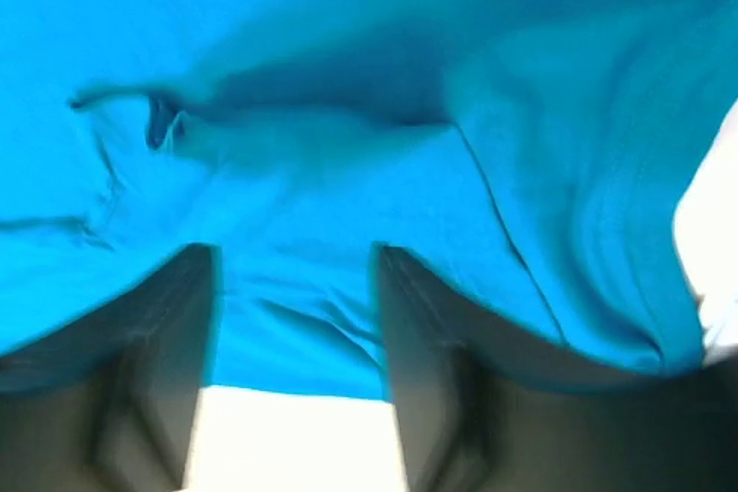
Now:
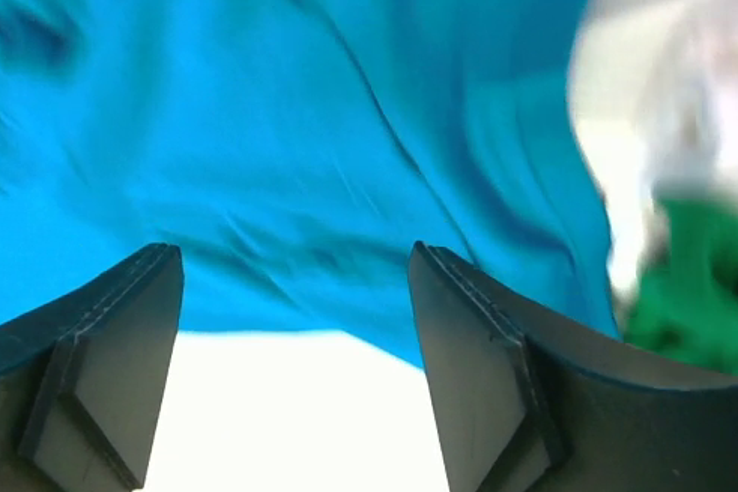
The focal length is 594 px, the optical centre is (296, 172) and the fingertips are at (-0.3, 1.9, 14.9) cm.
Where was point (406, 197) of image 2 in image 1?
[508, 286]
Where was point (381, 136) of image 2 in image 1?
[491, 232]
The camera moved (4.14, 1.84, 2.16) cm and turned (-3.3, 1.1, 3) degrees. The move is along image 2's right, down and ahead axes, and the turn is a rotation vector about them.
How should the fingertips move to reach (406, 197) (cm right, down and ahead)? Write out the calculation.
Same point in image 1: (508, 286)
Lens distortion: small
Without the rotation = (508, 286) rotated by (3.3, -1.1, -3) degrees = (498, 240)
Shift in x = 498 - 406 = 92 px
Pixels from centre = 498 - 296 = 202 px
Depth = (focal length * move right - pixels from centre * move ahead) / shift = (594 * 4.14 - 202 * 2.16) / 92 = (2459.16 - 436.32) / 92 = 2022.84 / 92 = 22.0 cm
Right of the camera = (x - centre x) * depth / focal length = (406 - 296) * 22.0 / 594 = 4.1 cm
Down from the camera = (y - centre y) * depth / focal length = (197 - 172) * 22.0 / 594 = 0.9 cm
Offset = (right, down, depth) - fingertips = (4.1, 0.9, 22.0) - (-0.3, 1.9, 14.9) = (4.4, -1.0, 7.1) cm
Between the fingers? no
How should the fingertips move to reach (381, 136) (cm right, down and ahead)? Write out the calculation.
Same point in image 1: (491, 232)
Lens distortion: small
Without the rotation = (491, 232) rotated by (3.3, -1.1, -3) degrees = (480, 187)
Shift in x = 480 - 381 = 99 px
Pixels from centre = 480 - 296 = 184 px
Depth = (focal length * move right - pixels from centre * move ahead) / shift = (594 * 4.14 - 184 * 2.16) / 99 = (2459.16 - 397.44) / 99 = 2061.72 / 99 = 20.8 cm
Right of the camera = (x - centre x) * depth / focal length = (381 - 296) * 20.8 / 594 = 3.0 cm
Down from the camera = (y - centre y) * depth / focal length = (136 - 172) * 20.8 / 594 = -1.3 cm
Offset = (right, down, depth) - fingertips = (3.0, -1.3, 20.8) - (-0.3, 1.9, 14.9) = (3.3, -3.2, 5.9) cm
Between the fingers? no
